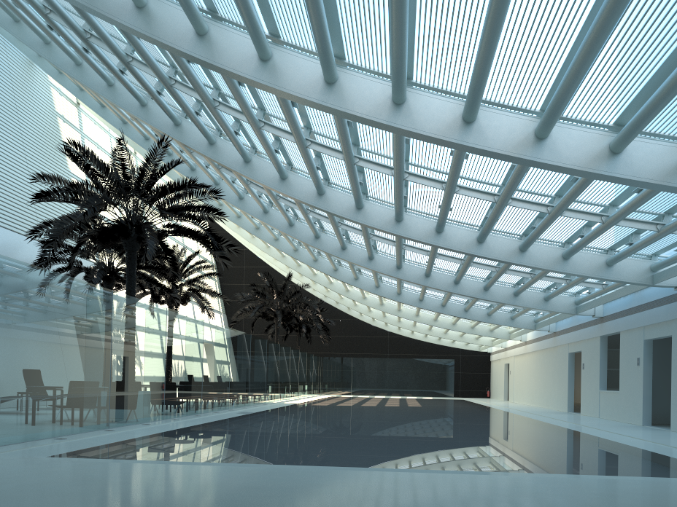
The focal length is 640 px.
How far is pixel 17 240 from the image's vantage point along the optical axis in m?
21.5

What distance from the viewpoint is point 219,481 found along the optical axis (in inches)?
235

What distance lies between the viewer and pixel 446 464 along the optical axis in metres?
7.89

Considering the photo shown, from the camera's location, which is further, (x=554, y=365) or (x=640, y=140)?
(x=554, y=365)

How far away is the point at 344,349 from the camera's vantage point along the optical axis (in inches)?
1778

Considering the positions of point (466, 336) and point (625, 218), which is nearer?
point (625, 218)

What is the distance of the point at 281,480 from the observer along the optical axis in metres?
6.08

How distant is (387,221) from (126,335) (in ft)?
20.5

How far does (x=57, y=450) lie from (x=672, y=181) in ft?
29.2

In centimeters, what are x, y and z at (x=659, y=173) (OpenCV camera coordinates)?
(409, -100, 839)

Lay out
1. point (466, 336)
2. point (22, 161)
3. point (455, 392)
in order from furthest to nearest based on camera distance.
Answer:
point (455, 392)
point (466, 336)
point (22, 161)

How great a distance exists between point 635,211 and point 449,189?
334 centimetres

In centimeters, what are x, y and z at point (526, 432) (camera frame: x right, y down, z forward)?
(417, 393, 1361)

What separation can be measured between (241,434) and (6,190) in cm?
1470

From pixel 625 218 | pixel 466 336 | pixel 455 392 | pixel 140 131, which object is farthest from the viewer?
pixel 455 392

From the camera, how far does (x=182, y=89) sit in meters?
12.8

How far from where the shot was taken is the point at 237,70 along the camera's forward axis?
9215mm

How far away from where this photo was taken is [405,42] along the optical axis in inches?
293

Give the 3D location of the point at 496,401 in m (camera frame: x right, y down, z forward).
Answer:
(9.45, 8.74, 37.01)

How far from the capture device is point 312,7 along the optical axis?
7.36 meters

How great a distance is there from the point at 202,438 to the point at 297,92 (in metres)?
5.87

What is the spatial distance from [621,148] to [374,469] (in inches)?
200

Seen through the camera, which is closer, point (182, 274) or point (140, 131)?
point (140, 131)
